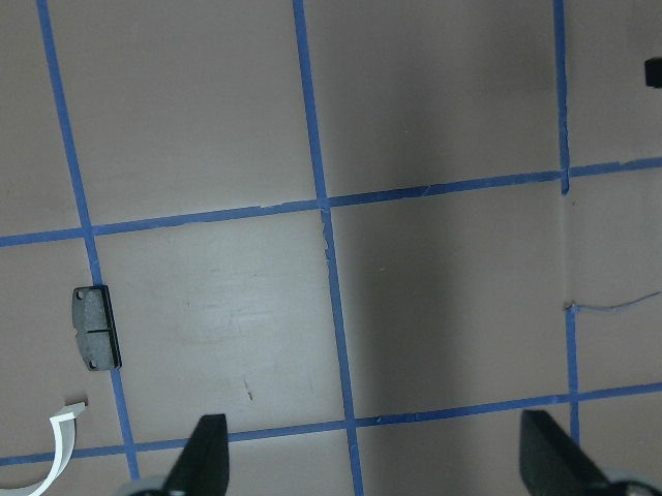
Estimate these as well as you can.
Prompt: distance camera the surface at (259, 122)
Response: about 18.4 inches

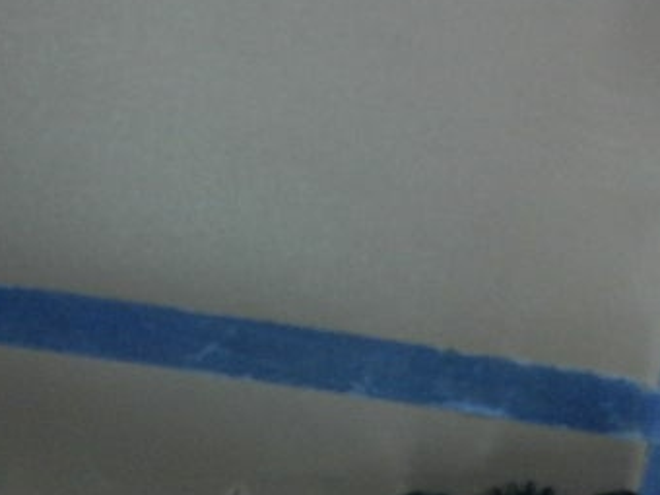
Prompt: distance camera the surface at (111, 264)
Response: about 5.9 inches

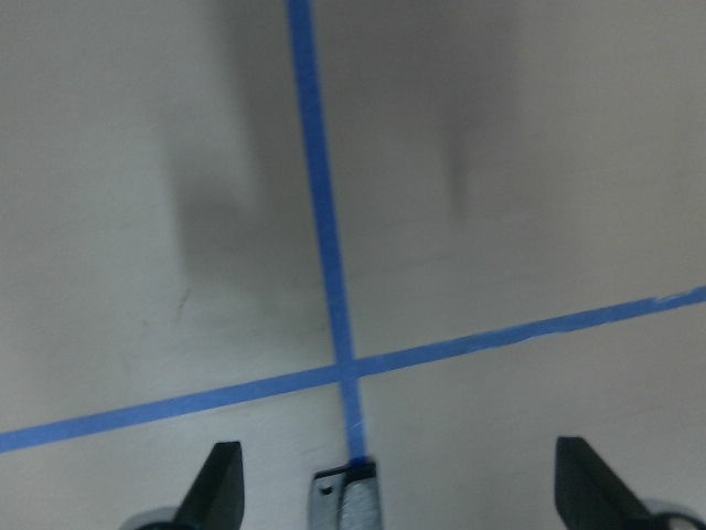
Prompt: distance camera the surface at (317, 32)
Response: about 8.3 inches

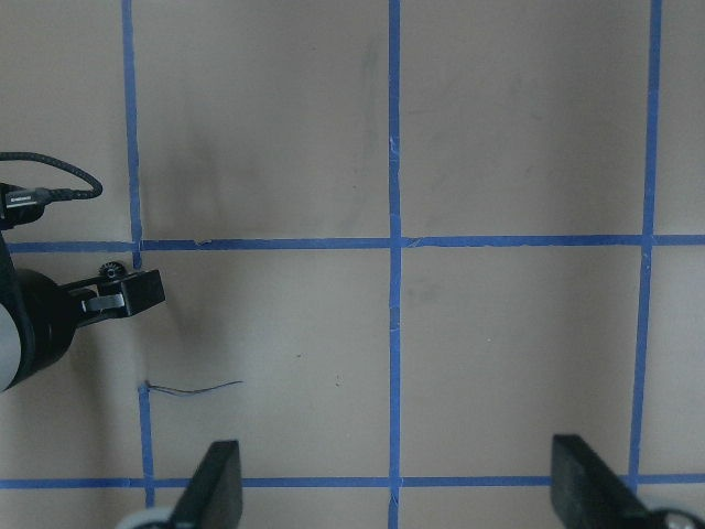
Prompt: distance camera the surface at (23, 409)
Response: about 20.0 inches

